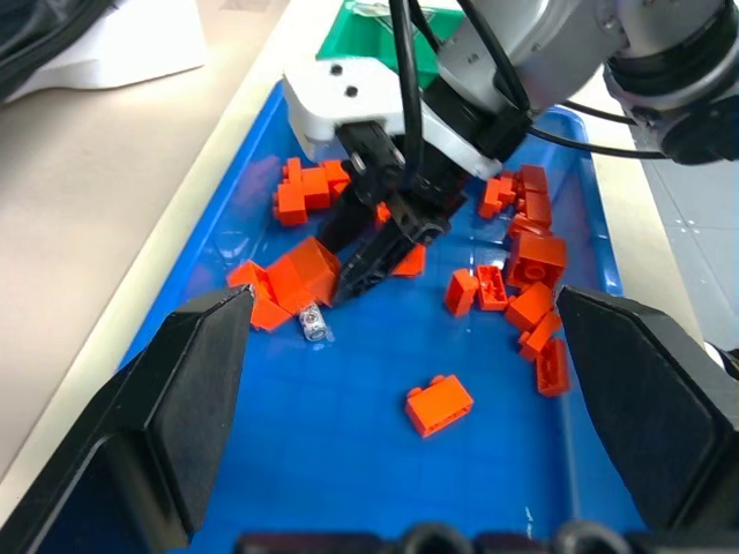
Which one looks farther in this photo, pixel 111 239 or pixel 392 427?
pixel 111 239

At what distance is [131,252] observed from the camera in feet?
0.999

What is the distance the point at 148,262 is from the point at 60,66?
0.218 metres

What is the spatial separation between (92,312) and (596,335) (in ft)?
0.931

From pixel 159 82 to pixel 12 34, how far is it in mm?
155

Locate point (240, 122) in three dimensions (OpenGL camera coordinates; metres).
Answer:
(-0.114, 0.138, -0.399)

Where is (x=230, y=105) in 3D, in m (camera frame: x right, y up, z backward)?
(-0.129, 0.160, -0.416)

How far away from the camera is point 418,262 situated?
292mm

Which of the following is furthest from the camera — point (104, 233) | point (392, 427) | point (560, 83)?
point (104, 233)

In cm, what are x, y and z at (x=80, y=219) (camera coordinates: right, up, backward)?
(-20.6, 4.2, -32.0)

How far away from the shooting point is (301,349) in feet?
0.863

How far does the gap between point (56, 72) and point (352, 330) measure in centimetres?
34.9

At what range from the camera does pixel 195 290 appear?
237mm

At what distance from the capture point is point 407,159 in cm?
17.2

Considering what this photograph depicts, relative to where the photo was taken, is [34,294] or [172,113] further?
[172,113]

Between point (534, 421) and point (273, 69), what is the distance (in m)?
0.408

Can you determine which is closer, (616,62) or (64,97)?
(616,62)

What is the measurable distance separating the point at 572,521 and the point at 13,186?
42.7cm

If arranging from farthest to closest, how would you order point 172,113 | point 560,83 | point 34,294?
point 172,113
point 34,294
point 560,83

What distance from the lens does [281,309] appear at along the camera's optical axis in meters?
0.261

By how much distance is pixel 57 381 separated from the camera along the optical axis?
0.246 m

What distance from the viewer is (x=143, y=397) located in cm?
6.2

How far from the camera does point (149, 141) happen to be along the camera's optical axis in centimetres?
37.8
